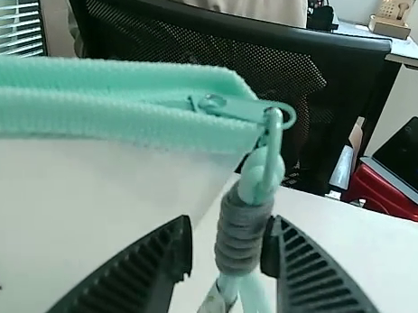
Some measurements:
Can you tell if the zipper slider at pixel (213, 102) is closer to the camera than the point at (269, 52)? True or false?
true
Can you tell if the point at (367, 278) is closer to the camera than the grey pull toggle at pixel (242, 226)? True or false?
false
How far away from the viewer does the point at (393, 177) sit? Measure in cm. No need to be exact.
approx. 131 cm
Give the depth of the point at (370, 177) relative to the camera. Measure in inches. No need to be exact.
approx. 51 in
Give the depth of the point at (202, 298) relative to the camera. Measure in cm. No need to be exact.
approx. 32 cm
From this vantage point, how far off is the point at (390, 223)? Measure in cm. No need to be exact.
approx. 46 cm
